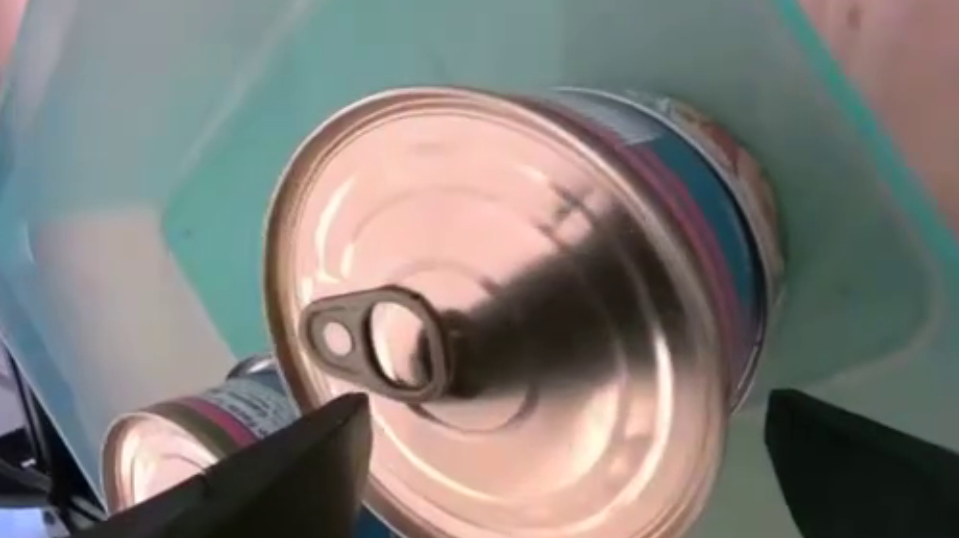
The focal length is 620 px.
With depth held fixed, what translation aligns the gripper with the teal bin at (854, 221)? [inches] right 2.6 inches / up 1.0 inches
How far is the teal bin at (854, 221) beyond where the jaws currently end, along the gripper axis? [inches] 1.5 inches
